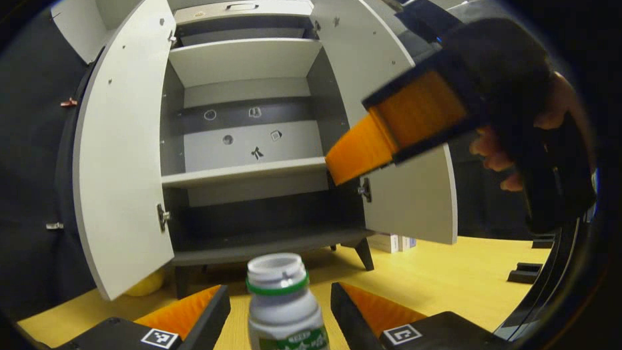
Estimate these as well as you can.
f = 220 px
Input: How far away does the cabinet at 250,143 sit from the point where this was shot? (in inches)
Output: 28 inches
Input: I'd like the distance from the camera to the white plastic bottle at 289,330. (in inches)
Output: 4 inches
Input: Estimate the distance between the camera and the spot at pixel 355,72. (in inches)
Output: 18 inches
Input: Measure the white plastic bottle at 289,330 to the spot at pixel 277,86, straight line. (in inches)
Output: 33 inches
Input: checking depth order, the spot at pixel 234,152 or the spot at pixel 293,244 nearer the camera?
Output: The spot at pixel 293,244
